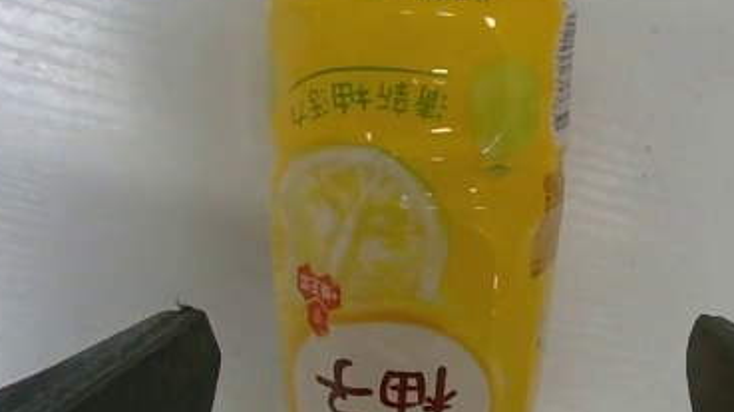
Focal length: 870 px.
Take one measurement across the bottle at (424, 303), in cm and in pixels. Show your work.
True span ≈ 6.1 cm
Edge pixels: (277, 303), (546, 303)
Span in the image = 546 - 277 = 269 px
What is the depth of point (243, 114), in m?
0.22
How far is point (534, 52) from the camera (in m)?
0.18
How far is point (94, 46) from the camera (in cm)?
21.0
